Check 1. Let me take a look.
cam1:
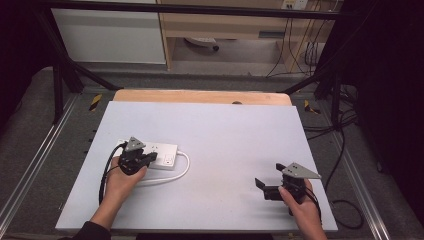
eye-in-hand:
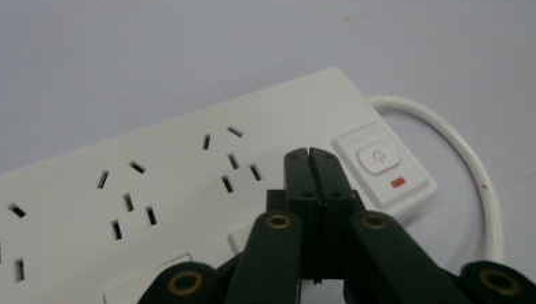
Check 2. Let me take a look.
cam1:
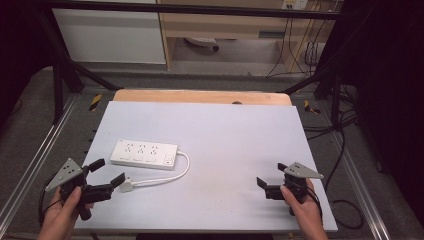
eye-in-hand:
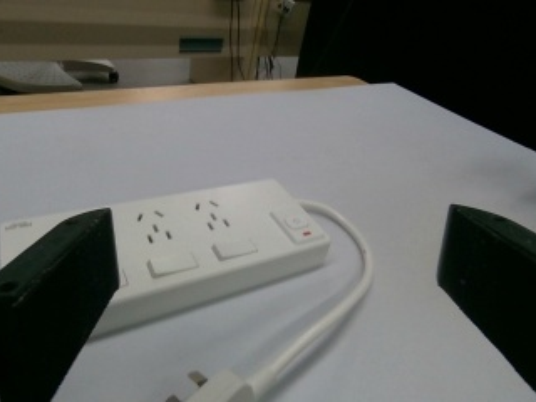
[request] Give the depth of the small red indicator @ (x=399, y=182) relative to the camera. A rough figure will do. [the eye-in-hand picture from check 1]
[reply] 5 in
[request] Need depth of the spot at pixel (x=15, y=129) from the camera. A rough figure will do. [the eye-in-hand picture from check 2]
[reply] 14 in
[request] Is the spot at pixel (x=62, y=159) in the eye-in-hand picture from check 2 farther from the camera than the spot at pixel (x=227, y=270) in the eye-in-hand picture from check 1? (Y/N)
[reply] Y
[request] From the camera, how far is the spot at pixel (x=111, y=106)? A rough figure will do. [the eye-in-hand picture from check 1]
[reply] 7 in
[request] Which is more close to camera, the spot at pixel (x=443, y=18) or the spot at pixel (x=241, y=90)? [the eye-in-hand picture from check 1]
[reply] the spot at pixel (x=241, y=90)
